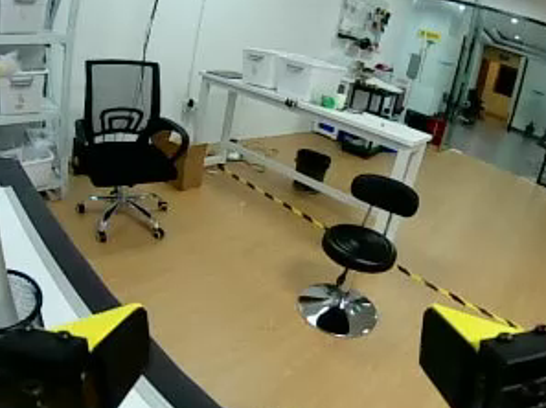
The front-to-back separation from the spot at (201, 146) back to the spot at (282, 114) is 1.5m.
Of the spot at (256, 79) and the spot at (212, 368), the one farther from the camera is the spot at (256, 79).
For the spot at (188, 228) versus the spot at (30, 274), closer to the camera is the spot at (30, 274).
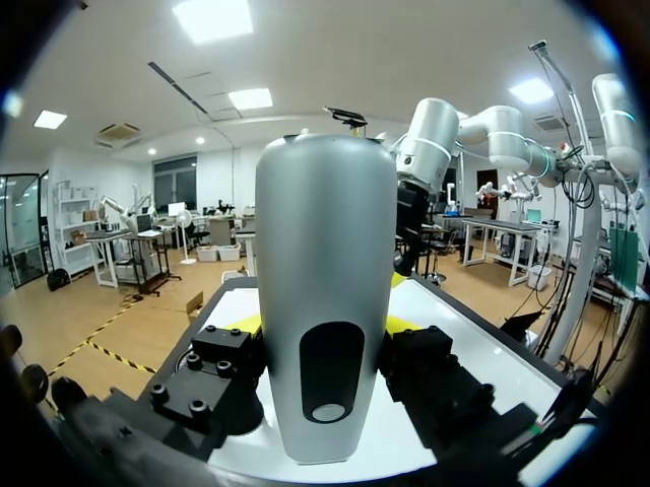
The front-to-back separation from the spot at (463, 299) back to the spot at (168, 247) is 2.5m.
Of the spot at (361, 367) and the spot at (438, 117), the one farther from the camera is the spot at (438, 117).
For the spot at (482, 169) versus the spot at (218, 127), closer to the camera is the spot at (218, 127).
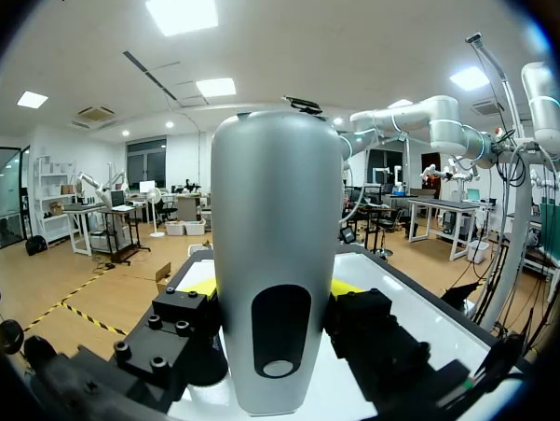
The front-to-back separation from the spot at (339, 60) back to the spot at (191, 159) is 3.1m.
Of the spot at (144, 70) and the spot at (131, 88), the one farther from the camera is the spot at (131, 88).
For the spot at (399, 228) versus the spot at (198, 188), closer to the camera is the spot at (399, 228).
